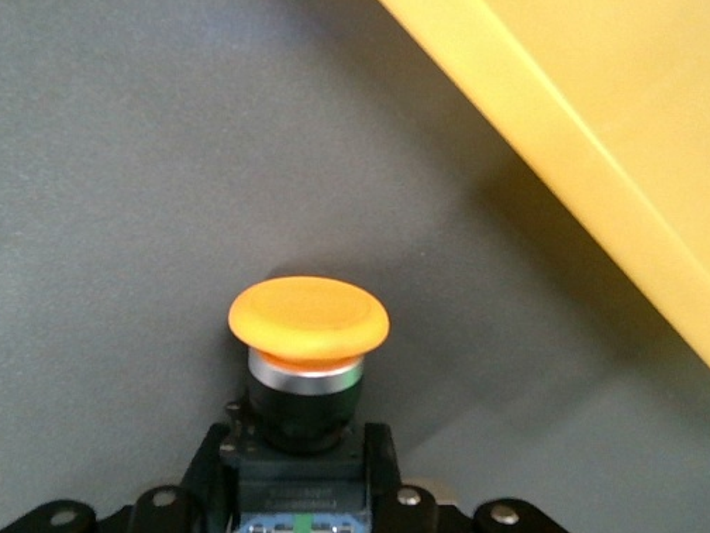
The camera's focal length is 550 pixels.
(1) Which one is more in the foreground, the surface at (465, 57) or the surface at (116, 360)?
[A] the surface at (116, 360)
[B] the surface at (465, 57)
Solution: [B]
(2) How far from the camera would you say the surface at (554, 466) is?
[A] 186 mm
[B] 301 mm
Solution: [A]
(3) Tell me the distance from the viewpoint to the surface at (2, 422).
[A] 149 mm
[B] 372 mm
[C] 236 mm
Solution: [A]
